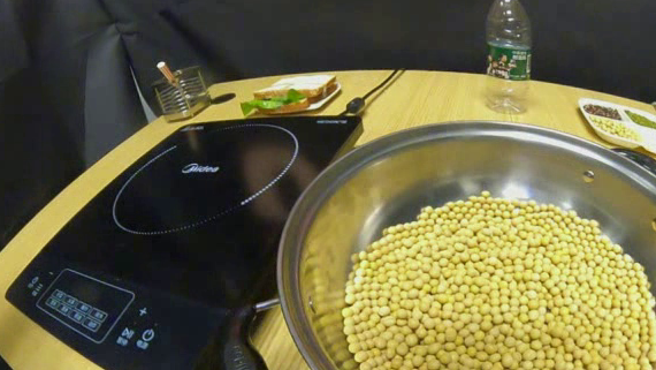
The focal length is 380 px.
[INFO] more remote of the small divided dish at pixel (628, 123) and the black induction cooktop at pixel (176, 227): small divided dish
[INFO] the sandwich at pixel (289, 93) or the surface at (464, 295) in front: surface at (464, 295)
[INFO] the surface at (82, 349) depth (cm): 18.5
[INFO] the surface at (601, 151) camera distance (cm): 22.8
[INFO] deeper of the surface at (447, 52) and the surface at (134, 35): surface at (134, 35)
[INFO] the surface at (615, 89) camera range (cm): 59.0
